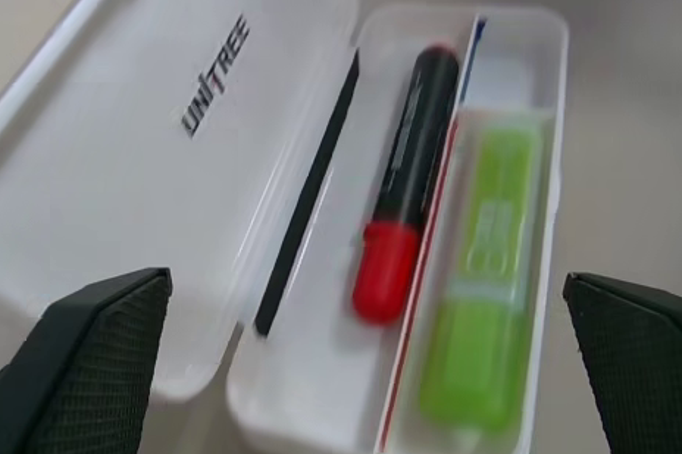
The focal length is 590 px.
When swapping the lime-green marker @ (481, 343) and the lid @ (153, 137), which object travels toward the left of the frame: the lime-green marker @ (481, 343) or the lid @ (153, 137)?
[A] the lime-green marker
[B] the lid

[A] the lime-green marker

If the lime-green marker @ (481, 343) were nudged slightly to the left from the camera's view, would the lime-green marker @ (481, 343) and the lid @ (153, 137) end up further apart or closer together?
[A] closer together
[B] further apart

[A] closer together

